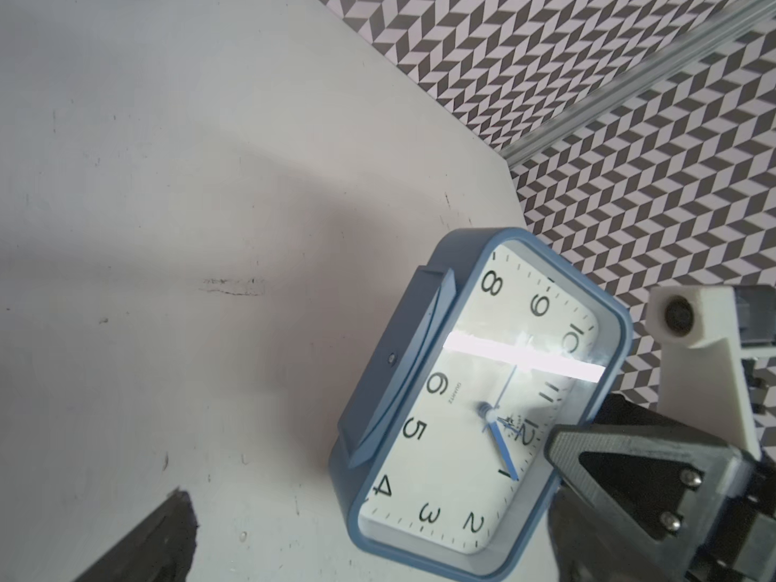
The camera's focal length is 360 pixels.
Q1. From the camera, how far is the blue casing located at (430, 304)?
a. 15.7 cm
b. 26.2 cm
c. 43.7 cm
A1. a.

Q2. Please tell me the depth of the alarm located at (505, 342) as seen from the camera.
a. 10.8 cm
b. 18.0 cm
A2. b.

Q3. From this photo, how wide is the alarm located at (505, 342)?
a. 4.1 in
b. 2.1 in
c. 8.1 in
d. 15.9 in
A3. a.

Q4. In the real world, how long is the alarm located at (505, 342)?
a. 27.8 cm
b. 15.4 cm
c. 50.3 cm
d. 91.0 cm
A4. b.

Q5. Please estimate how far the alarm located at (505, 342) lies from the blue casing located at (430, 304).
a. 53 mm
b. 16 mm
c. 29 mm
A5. a.

